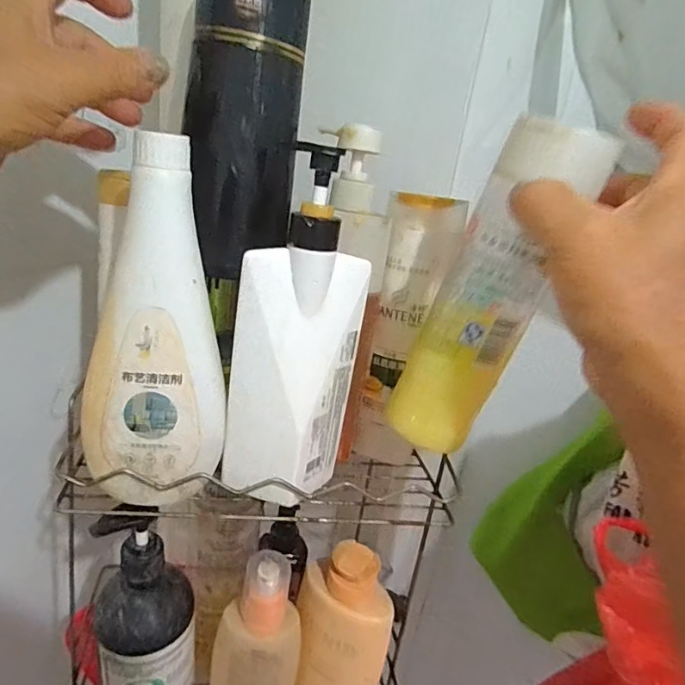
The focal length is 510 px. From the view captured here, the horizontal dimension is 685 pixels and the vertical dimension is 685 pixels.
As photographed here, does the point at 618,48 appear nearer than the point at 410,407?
No

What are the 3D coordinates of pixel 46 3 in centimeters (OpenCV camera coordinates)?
(-14.5, -16.6, 23.9)

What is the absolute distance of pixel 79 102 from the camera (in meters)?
0.241

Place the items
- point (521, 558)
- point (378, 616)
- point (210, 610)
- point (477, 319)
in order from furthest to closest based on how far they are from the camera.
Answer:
point (521, 558) → point (210, 610) → point (378, 616) → point (477, 319)

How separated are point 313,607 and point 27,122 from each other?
369 millimetres

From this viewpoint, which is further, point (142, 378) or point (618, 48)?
point (618, 48)

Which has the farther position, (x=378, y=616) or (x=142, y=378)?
(x=378, y=616)

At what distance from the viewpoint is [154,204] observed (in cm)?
27.2

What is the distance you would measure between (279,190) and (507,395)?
506 mm

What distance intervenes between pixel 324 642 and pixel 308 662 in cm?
3.2

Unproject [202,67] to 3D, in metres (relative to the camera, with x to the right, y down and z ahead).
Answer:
(-0.089, -0.173, 0.314)

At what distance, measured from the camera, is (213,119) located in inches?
12.85

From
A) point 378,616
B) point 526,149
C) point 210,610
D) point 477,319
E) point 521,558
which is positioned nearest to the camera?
point 526,149

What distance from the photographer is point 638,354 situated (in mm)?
216

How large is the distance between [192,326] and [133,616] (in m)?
0.218

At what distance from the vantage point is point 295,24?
32.5 cm

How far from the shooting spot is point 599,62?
46.0 centimetres

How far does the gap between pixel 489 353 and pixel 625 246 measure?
0.105 metres

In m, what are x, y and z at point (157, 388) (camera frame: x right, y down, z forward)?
(-0.111, 0.027, 0.299)

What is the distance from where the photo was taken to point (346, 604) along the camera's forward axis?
37.8cm

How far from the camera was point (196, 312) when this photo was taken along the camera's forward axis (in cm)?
30.0

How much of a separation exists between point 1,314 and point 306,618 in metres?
0.372

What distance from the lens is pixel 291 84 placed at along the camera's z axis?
0.338 m
